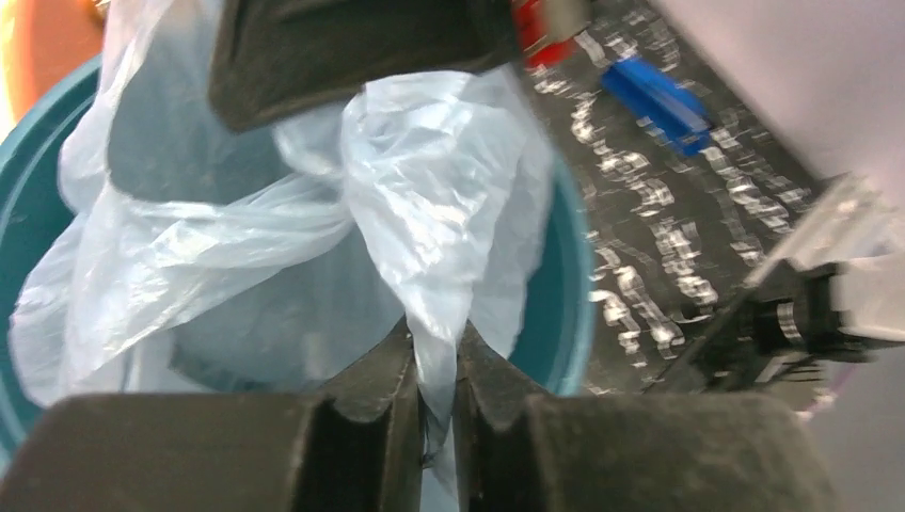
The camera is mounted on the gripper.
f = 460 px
What distance along the pointing axis separates the jaws from the bin at 557,333?
=> roughly 1.1 in
Do I correct left or right to get aligned with the bin at 557,333?
=> right
